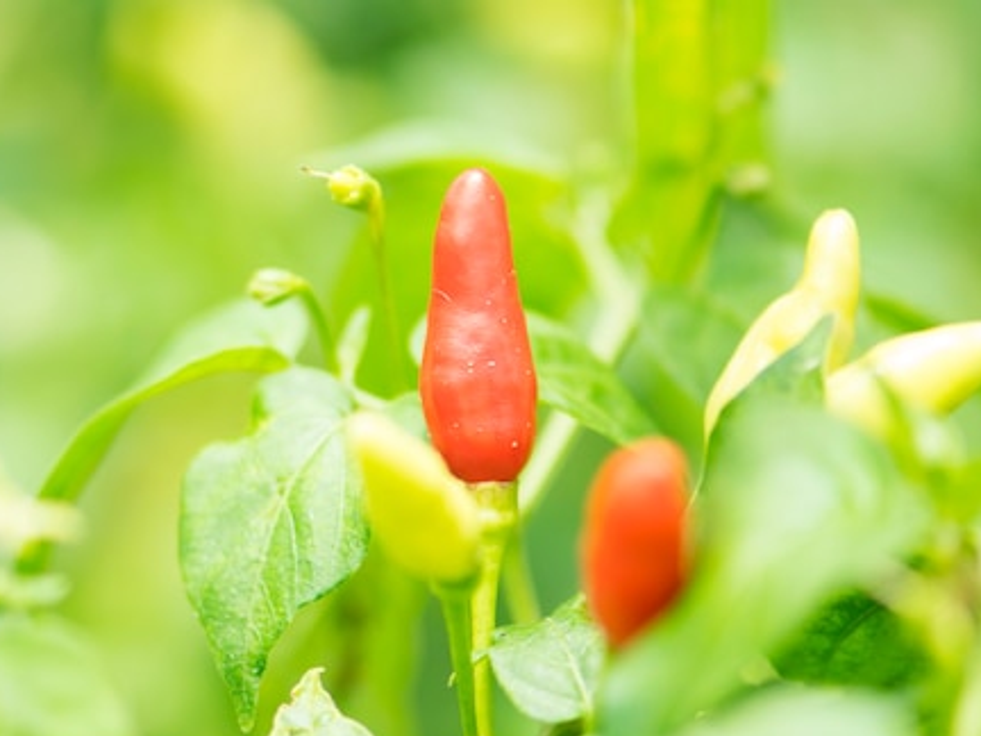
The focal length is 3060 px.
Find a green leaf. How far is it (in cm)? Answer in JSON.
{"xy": [271, 523], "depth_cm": 32.8}
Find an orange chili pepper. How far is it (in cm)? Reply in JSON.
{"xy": [636, 537], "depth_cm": 27.3}
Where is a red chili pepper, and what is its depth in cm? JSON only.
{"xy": [478, 339], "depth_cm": 32.5}
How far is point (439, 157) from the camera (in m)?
0.432
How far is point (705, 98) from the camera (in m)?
0.428
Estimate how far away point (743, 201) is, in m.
0.436
